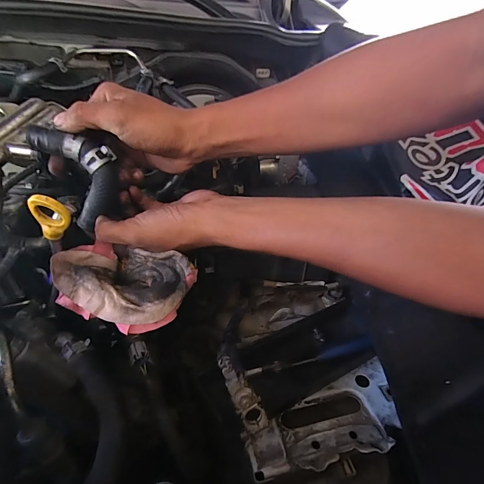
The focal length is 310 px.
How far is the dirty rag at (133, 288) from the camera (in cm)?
30.0
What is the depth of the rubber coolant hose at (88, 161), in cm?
32.6
